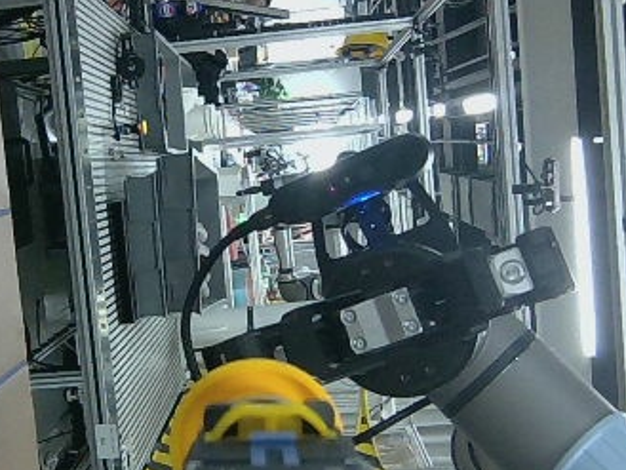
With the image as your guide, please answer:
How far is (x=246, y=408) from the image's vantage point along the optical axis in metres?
0.175

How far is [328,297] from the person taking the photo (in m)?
0.346

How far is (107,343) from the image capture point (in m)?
1.997

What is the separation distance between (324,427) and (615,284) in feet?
4.307

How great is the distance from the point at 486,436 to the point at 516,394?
3.0cm

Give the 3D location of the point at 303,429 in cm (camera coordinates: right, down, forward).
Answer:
(-0.2, 3.8, 17.5)

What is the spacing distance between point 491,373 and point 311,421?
12.34 inches

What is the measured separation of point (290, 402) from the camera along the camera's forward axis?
7.06 inches

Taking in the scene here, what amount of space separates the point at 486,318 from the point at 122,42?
232.5cm

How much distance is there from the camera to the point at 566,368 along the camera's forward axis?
1.605ft

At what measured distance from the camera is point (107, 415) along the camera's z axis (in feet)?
6.488

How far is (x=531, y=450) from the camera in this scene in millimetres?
473

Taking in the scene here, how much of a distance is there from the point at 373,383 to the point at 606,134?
1.117 meters

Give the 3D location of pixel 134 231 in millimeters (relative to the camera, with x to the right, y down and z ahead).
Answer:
(-457, -10, 2224)

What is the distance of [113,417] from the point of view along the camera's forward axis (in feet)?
6.577

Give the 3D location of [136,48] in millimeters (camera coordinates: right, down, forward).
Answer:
(-517, -547, 2547)

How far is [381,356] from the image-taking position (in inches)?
12.74
